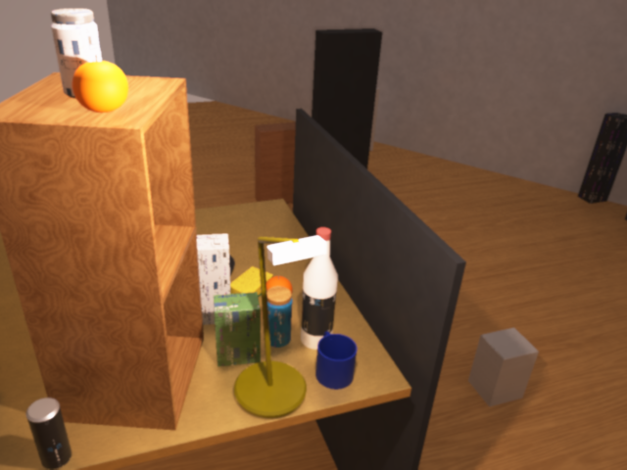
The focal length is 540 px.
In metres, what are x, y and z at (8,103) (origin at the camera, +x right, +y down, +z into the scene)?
(-0.467, -0.201, 0.813)

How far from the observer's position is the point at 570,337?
2591mm

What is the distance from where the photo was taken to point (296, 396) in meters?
1.125

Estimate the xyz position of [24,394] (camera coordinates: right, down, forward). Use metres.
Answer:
(-0.604, 0.333, 1.110)

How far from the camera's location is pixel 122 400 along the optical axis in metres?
1.018

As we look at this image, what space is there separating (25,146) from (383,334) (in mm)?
941

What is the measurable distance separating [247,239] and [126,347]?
0.772 metres

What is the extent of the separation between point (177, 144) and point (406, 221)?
0.513m

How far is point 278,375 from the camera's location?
3.847ft

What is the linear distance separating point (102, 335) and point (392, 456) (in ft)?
2.853

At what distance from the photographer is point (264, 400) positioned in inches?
43.66

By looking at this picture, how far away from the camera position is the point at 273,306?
47.58 inches

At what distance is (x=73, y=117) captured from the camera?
77.0 centimetres

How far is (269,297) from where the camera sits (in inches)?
47.58

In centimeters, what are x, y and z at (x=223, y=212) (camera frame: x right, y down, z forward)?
(-30.4, -7.4, 182.7)

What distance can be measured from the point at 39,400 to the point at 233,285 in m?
0.580

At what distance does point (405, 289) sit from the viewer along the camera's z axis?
1.242 metres

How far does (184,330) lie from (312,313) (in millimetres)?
304
